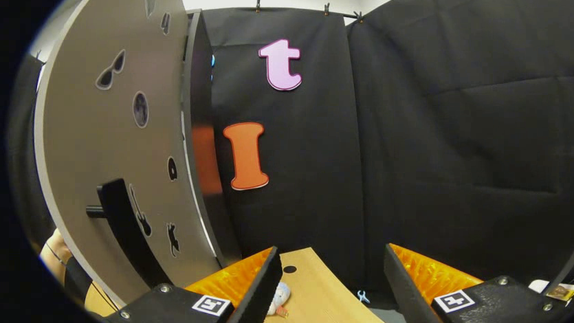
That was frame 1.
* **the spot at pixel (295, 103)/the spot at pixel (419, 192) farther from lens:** the spot at pixel (295, 103)
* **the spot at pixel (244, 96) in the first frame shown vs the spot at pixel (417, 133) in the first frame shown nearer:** the spot at pixel (417, 133) in the first frame shown
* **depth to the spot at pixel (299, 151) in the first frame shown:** 38.0 cm
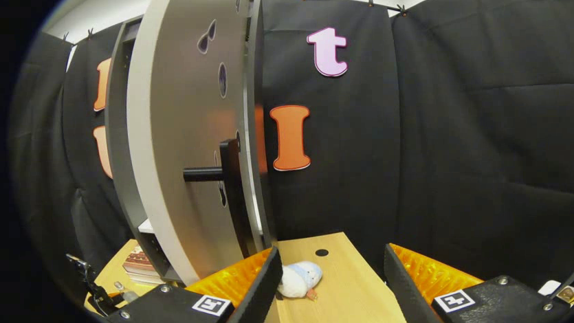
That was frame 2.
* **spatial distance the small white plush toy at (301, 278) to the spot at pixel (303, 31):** 42.9 cm
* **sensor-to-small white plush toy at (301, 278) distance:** 23.6 cm
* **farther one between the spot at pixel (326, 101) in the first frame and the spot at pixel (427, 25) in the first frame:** the spot at pixel (326, 101) in the first frame
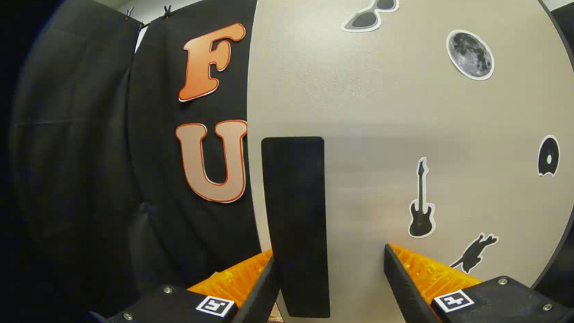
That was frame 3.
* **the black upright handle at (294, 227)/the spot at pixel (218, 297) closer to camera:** the spot at pixel (218, 297)
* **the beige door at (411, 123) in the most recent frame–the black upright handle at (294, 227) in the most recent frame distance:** 9.8 cm
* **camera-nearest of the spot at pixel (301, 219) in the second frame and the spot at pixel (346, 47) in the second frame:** the spot at pixel (346, 47) in the second frame
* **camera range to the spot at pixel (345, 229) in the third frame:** 12.9 cm
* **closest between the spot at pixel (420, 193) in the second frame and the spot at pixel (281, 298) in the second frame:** the spot at pixel (281, 298) in the second frame
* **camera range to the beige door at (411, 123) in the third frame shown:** 11.5 cm
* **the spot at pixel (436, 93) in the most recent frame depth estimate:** 10.9 cm
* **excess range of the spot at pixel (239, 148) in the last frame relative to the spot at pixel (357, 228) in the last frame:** 51.5 cm
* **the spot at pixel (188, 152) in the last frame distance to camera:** 69.8 cm
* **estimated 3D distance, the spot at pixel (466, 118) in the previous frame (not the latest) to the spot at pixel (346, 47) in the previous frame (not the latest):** 25.0 cm
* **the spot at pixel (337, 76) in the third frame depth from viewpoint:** 12.0 cm
